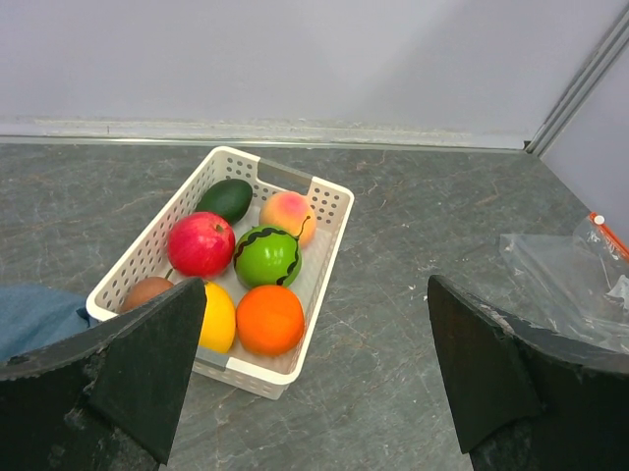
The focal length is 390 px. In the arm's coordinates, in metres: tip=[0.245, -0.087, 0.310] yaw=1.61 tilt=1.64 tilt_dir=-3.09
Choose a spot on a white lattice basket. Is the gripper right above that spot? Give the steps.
White lattice basket: at (265, 377)
Spot straight below the gripper: (251, 468)
Error right in the picture ≈ 0.000 m
Error up in the picture ≈ 0.055 m
Picture right, in the arm's axes = (cos(yaw), sin(yaw)) = (cos(1.61), sin(1.61)) = (-0.039, 0.999)
Picture up, in the arm's axes = (-sin(yaw), cos(yaw)) = (-0.999, -0.039)
Move = error right * picture right + error up * picture up = 0.000 * (-0.039, 0.999) + 0.055 * (-0.999, -0.039) = (-0.055, -0.002) m
Target = tip + move = (0.245, -0.087) + (-0.055, -0.002) = (0.190, -0.089) m
Distance to move = sqrt((-0.055)^2 + (-0.002)^2) = 0.055 m
Lined up (within 0.02 m)? 0.055 >= 0.02, so no
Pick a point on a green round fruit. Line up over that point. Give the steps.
Green round fruit: at (267, 257)
Spot straight below the gripper: (251, 468)
Error right in the picture ≈ -0.009 m, after correcting for the viewing angle (in raw pixels, the point is right of the landing spot)
Error up in the picture ≈ 0.195 m
Picture right, in the arm's axes = (cos(yaw), sin(yaw)) = (cos(1.61), sin(1.61)) = (-0.039, 0.999)
Picture up, in the arm's axes = (-sin(yaw), cos(yaw)) = (-0.999, -0.039)
Move = error right * picture right + error up * picture up = -0.009 * (-0.039, 0.999) + 0.195 * (-0.999, -0.039) = (-0.194, -0.017) m
Target = tip + move = (0.245, -0.087) + (-0.194, -0.017) = (0.051, -0.104) m
Distance to move = sqrt((-0.194)^2 + (-0.017)^2) = 0.195 m
Already lined up (within 0.02 m)? 0.195 >= 0.02, so no
